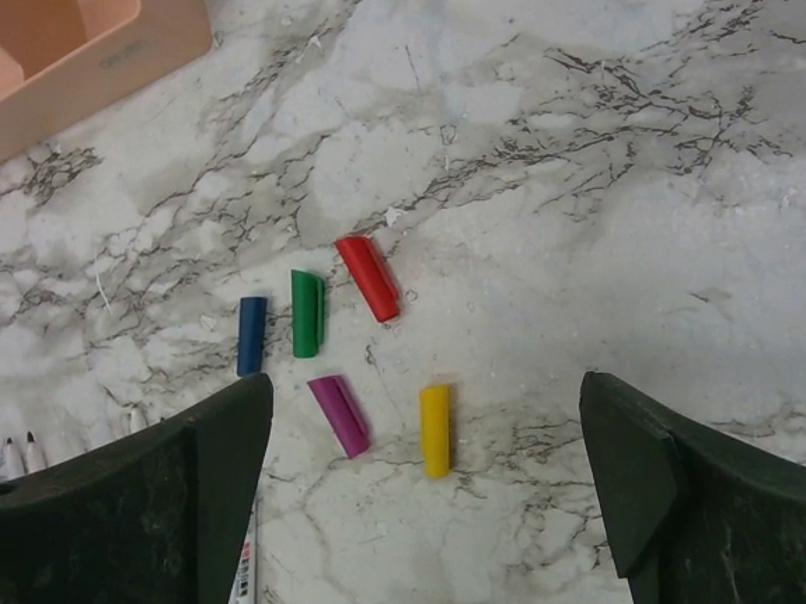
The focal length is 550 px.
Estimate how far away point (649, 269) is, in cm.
21.2
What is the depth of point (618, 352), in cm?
21.9
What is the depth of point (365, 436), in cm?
26.3
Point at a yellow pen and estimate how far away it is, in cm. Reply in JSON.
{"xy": [438, 395], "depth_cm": 23.9}
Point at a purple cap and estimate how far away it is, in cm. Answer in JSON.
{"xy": [334, 397], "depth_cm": 26.0}
